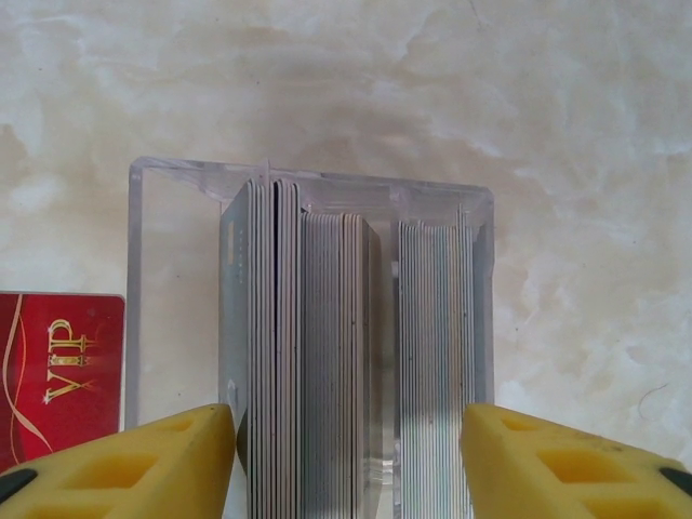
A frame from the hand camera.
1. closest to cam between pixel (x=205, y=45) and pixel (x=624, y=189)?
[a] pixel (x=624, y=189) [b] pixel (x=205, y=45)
b
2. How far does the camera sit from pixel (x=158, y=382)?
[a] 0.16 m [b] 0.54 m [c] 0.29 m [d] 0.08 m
a
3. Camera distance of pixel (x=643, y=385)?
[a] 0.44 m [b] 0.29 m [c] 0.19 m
c
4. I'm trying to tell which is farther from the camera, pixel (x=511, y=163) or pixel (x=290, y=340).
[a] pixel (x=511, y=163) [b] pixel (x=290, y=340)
a
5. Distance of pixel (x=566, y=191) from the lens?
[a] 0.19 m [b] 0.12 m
a
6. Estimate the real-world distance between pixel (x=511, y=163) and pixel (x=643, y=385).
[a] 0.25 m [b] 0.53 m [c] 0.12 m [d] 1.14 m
c
